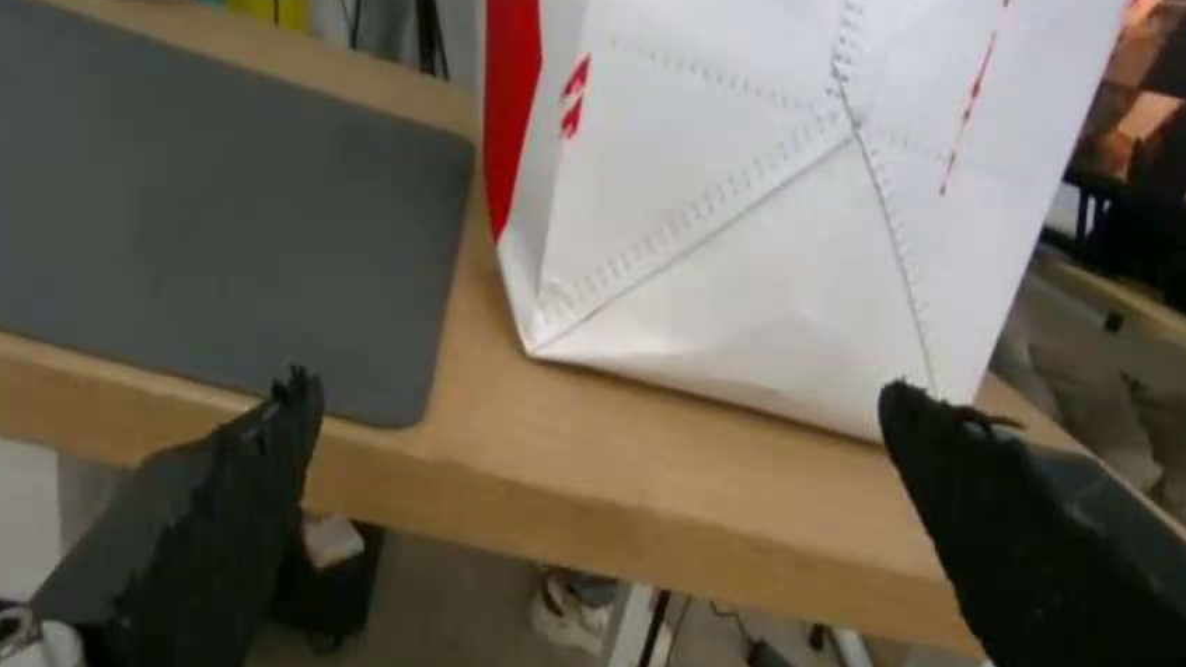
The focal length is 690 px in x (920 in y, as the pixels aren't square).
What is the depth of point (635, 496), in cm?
20.6
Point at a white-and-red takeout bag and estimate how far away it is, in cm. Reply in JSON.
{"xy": [774, 147], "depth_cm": 24.5}
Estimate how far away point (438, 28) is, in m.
2.42
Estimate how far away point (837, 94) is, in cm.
24.1
